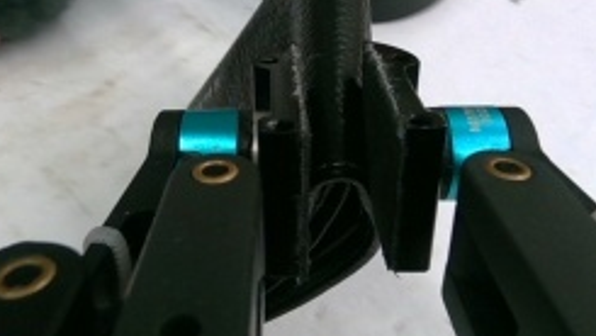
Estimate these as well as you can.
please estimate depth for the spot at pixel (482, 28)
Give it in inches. around 11.3 inches
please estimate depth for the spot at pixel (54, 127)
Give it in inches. around 8.4 inches
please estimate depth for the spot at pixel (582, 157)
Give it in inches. around 9.7 inches
